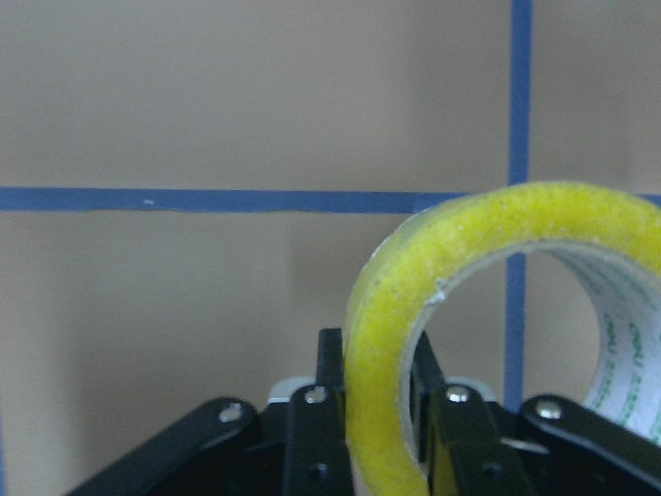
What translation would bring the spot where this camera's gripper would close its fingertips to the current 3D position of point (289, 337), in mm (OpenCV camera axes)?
(-33, 2, 55)

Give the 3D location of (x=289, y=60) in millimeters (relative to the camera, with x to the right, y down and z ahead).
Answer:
(-21, -79, 205)

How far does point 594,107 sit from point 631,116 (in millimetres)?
19

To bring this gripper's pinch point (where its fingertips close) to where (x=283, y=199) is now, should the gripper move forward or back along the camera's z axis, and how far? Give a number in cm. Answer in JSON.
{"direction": "forward", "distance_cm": 4.9}

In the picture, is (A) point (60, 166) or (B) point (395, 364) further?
(A) point (60, 166)

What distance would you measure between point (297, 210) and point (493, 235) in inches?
4.14

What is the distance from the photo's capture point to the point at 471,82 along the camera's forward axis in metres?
0.21

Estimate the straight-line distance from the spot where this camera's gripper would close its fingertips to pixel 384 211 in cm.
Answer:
7.8

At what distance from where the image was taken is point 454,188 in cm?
21.8

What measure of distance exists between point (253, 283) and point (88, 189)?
7.8cm

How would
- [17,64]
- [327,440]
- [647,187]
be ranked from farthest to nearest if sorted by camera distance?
[647,187] → [17,64] → [327,440]

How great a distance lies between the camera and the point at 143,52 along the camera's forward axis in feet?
0.65

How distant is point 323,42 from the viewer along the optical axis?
0.674 ft

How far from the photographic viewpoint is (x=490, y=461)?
0.08 metres

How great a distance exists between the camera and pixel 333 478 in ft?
0.26

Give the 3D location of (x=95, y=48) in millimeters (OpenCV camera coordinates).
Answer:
(-99, -80, 195)

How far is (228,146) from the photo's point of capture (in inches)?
8.06

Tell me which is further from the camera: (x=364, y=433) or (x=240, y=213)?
(x=240, y=213)

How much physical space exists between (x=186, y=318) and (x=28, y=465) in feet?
0.30

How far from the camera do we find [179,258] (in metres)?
0.21

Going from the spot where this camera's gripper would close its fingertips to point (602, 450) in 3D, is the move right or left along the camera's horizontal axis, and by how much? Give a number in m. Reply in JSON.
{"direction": "right", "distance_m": 0.040}

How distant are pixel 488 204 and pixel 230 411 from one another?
0.08 metres

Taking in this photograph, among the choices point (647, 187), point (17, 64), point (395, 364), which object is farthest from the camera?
point (647, 187)

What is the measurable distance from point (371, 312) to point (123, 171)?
133 millimetres

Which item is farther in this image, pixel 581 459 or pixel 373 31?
pixel 373 31

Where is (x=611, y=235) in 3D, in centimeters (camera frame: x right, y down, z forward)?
(7.1, -0.3, 12.5)

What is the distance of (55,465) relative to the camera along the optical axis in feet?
0.68
